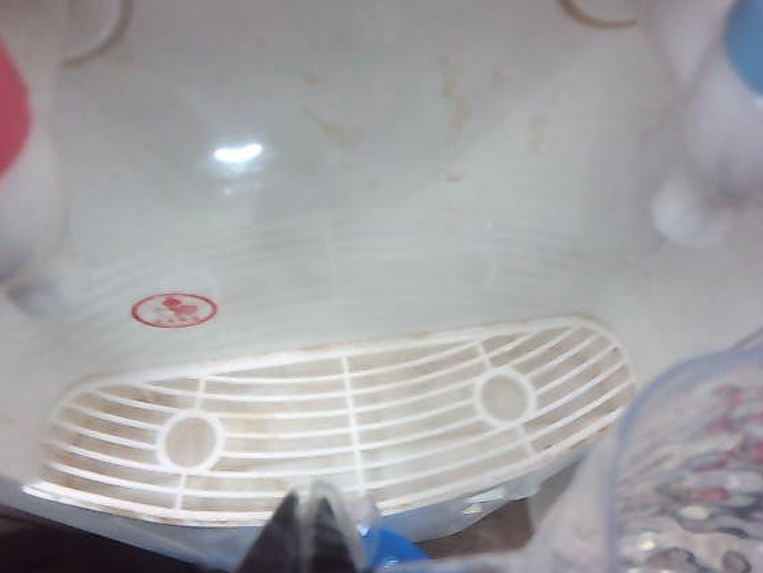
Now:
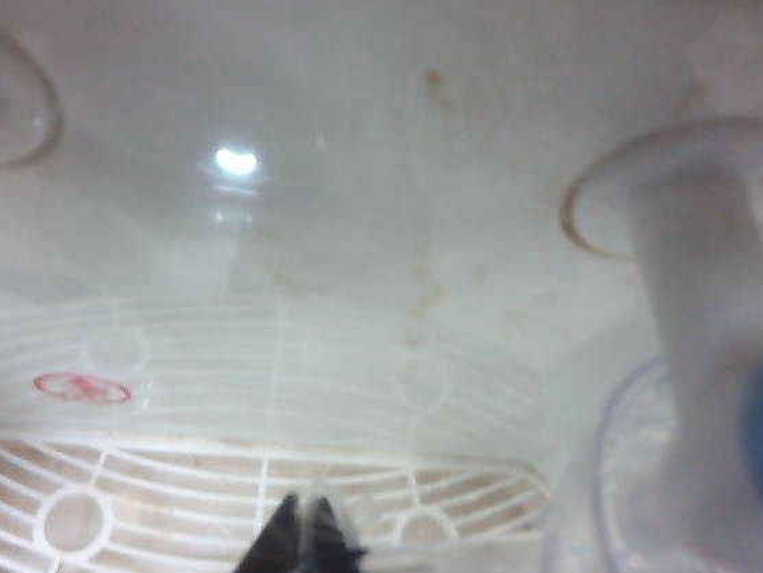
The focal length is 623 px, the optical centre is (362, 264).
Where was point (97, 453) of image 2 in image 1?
[195, 381]
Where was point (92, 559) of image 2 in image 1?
[214, 468]
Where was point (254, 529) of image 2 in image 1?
[347, 418]
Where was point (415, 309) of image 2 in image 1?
[449, 135]
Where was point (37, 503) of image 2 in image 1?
[155, 432]
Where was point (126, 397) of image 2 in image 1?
[213, 312]
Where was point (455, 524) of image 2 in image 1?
[528, 377]
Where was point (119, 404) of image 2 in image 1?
[206, 327]
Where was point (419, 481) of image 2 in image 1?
[487, 348]
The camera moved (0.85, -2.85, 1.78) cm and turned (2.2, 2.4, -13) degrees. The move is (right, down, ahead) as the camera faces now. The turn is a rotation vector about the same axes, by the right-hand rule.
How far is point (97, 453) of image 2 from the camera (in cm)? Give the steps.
In image 1: (195, 381)
Lens distortion: small
Corrected for the turn = (195, 381) rotated by (-2.2, -2.4, 13) degrees = (140, 363)
Parallax in y = 363 - 453 = -90 px
Pixels from centre = 363 - 264 = 99 px
Depth = (focal length * move down - pixels from centre * move ahead) / parallax = (623 * (-2.85) - 99 * 1.78) / (-90) = (-1775.55 - 176.22) / (-90) = -1951.77 / (-90) = 21.7 cm
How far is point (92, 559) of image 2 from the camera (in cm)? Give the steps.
In image 1: (214, 468)
Lens distortion: small
Corrected for the turn = (214, 468) rotated by (-2.2, -2.4, 13) degrees = (138, 455)
Parallax in y = 455 - 559 = -104 px
Pixels from centre = 455 - 264 = 191 px
Depth = (focal length * move down - pixels from centre * move ahead) / parallax = (623 * (-2.85) - 191 * 1.78) / (-104) = (-1775.55 - 339.98) / (-104) = -2115.53 / (-104) = 20.3 cm
